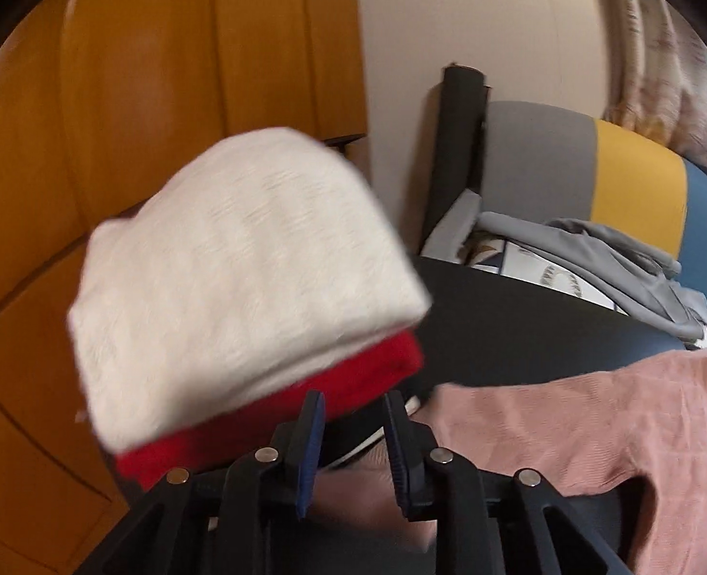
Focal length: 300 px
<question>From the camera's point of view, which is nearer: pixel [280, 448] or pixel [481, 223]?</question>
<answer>pixel [280, 448]</answer>
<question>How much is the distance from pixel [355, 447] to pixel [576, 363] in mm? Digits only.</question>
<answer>295</answer>
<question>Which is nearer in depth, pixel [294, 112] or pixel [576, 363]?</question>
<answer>pixel [576, 363]</answer>
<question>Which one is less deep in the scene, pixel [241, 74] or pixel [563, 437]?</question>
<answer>pixel [563, 437]</answer>
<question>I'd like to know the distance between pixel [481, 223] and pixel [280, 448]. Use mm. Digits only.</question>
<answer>862</answer>
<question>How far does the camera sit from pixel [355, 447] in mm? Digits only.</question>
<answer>235</answer>
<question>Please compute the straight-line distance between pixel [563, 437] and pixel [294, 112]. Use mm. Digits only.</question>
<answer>1050</answer>
